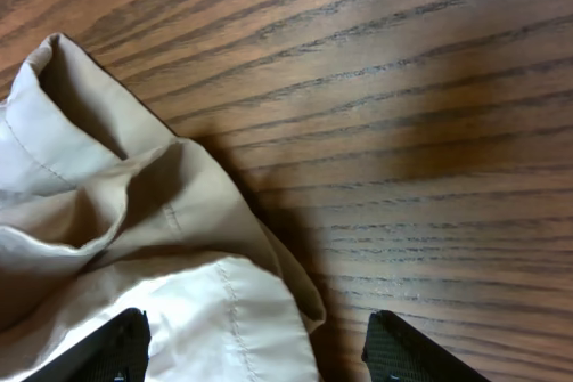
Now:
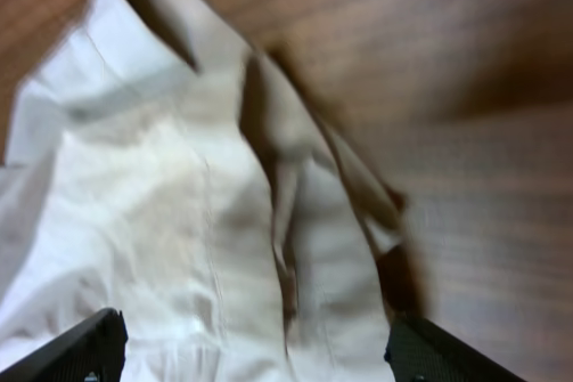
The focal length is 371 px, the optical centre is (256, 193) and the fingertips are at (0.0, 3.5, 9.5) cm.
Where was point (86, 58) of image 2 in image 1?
[2, 140]
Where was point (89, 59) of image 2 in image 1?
[5, 141]
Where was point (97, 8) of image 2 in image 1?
[14, 93]
